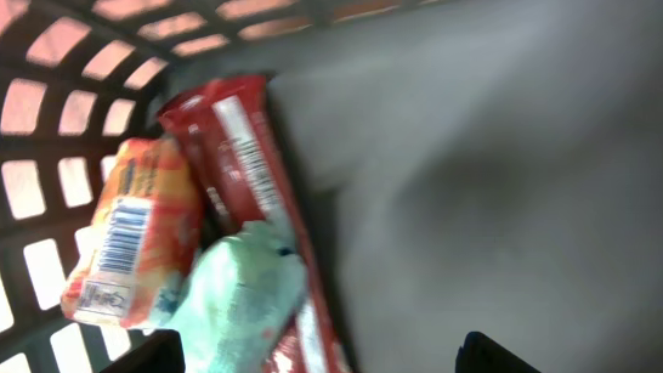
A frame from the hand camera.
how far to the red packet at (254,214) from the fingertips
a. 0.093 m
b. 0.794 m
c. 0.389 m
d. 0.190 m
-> a
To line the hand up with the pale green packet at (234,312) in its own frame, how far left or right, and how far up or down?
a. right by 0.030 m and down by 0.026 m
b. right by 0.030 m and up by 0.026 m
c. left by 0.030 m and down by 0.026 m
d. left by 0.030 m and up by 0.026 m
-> c
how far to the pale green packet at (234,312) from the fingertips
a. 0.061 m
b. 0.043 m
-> a
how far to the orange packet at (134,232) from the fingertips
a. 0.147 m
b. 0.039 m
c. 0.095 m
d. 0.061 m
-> c
